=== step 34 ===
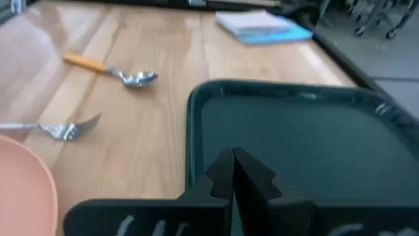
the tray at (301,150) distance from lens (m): 0.277
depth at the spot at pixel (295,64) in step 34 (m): 0.456
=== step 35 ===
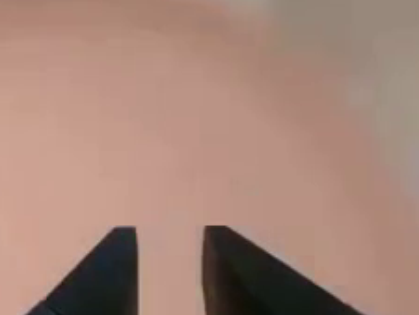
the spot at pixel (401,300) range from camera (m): 0.206
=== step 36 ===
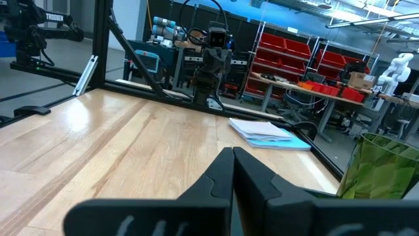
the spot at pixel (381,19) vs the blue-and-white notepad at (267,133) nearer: blue-and-white notepad at (267,133)
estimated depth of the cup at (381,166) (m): 0.299
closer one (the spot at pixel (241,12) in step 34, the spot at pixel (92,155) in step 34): spot at pixel (92,155) in step 34
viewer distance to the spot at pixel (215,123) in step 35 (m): 0.231
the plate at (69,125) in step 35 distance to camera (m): 0.238
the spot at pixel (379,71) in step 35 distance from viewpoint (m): 0.231
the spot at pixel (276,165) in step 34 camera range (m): 0.255
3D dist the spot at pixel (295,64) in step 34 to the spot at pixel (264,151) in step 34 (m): 0.270
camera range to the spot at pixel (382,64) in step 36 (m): 4.167
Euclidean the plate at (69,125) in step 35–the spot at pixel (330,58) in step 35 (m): 0.103
